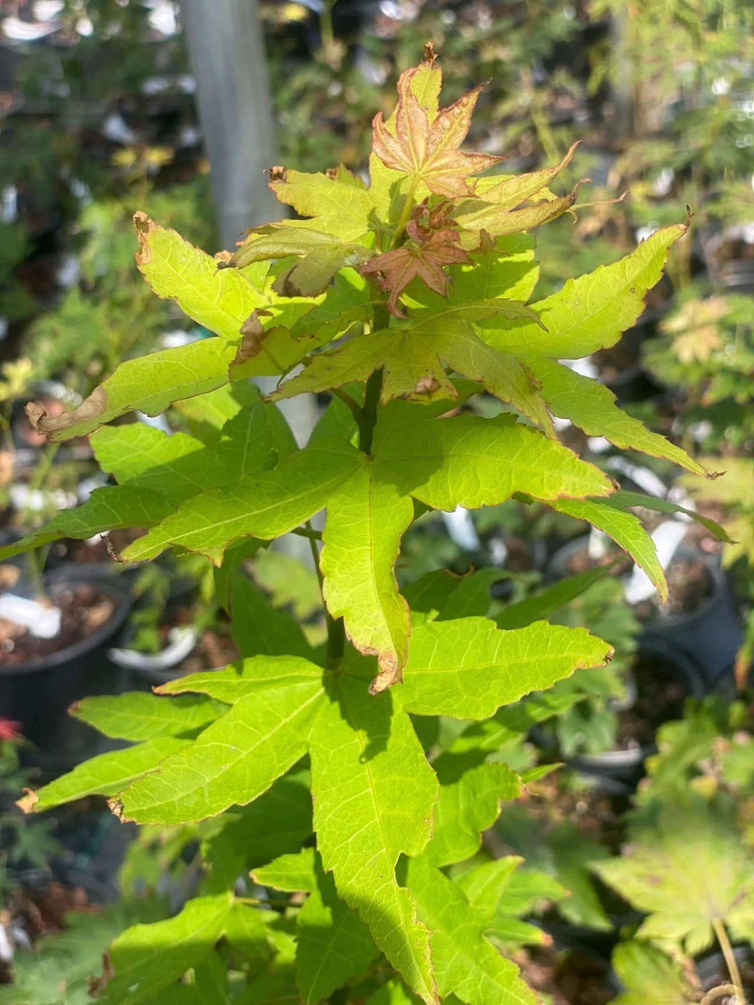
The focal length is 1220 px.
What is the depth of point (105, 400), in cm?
28.9
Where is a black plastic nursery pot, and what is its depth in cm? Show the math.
Position in the image: (685, 631)
Edge pixels: (563, 545), (734, 659)
Size in the image = √((734 − 563)² + (659 − 545)²) = 206 px
Real size ≈ 13.9 cm
Depth = focal length × real size / size in the image = 1220 × 13.9 / 206 = 82.3 cm
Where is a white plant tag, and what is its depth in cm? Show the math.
Position in the image: (159, 658)
Edge pixels: (116, 664), (197, 638)
Size in the image = √((197 − 116)² + (664 − 638)²) = 85 px
Real size ≈ 6.0 cm
Depth = focal length × real size / size in the image = 1220 × 6.0 / 85 = 86.1 cm
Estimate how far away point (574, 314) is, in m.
0.302
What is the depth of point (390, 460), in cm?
30.0
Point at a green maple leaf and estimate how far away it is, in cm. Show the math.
Position in the image: (427, 361)
Edge pixels: (273, 395), (516, 359)
Size in the image = √((516 − 273)² + (395 − 359)²) = 246 px
Real size ≈ 5.6 cm
Depth = focal length × real size / size in the image = 1220 × 5.6 / 246 = 27.8 cm
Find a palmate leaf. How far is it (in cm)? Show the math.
Position in the image: (376, 507)
Edge pixels: (126, 559), (577, 458)
Size in the image = √((577 − 126)² + (559 − 458)²) = 462 px
Real size ≈ 10.7 cm
Depth = focal length × real size / size in the image = 1220 × 10.7 / 462 = 28.3 cm
